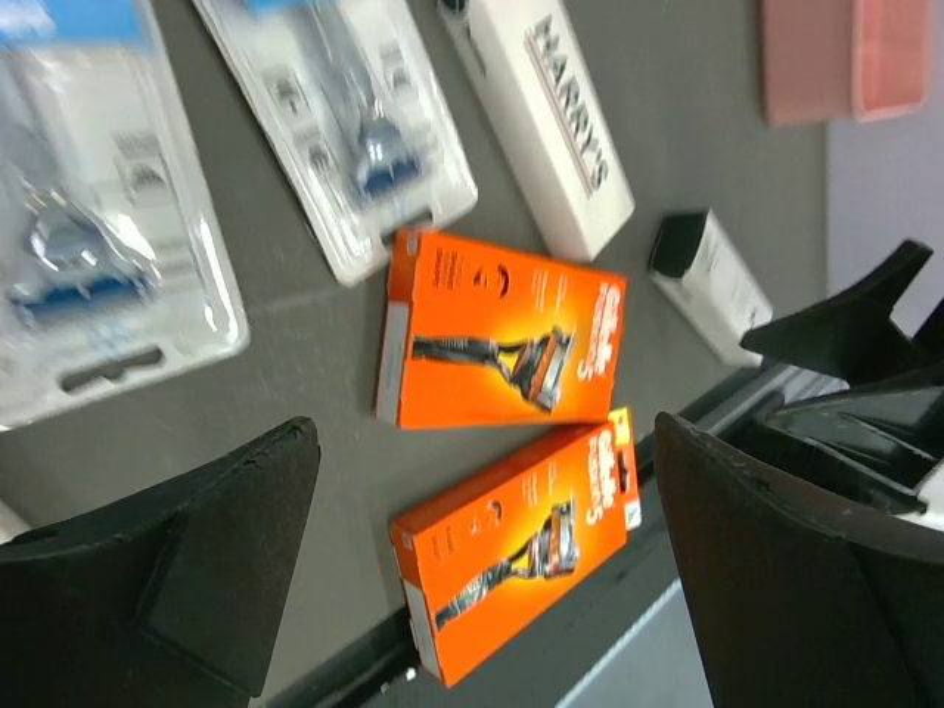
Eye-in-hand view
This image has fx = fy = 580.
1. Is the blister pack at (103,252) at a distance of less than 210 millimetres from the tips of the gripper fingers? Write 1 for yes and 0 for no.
1
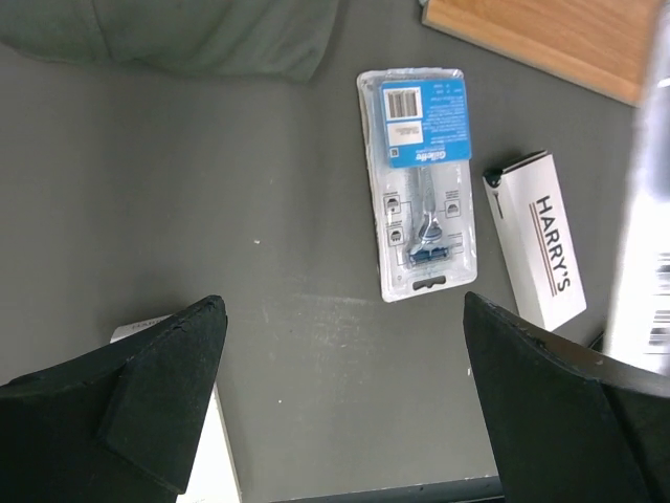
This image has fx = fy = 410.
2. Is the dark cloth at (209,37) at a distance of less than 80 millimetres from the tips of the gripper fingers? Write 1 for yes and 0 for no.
0
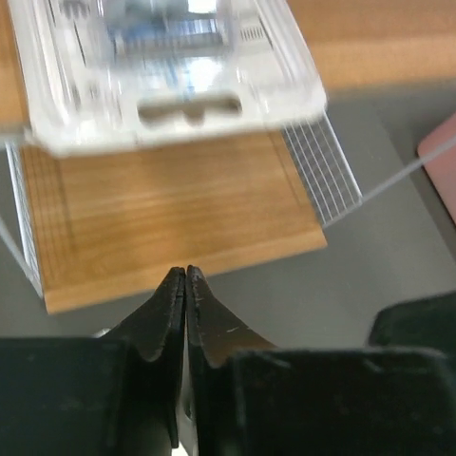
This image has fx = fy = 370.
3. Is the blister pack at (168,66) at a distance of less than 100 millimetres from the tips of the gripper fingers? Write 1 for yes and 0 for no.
1
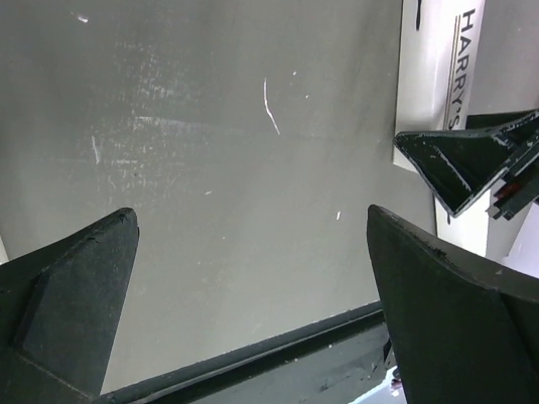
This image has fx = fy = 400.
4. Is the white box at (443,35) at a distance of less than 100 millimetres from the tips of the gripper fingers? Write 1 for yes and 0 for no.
0
